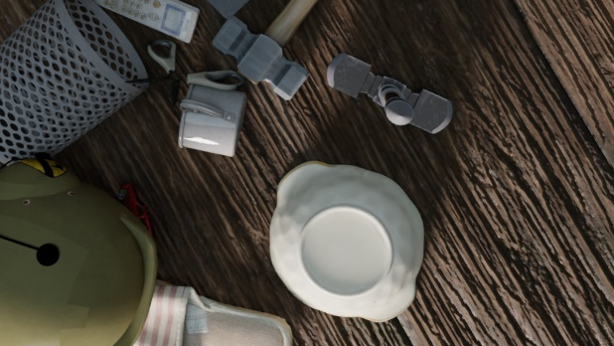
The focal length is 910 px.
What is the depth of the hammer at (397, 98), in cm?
95.0
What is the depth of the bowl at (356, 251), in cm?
109.9
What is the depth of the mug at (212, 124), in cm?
109.4
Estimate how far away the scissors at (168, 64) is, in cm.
108.6
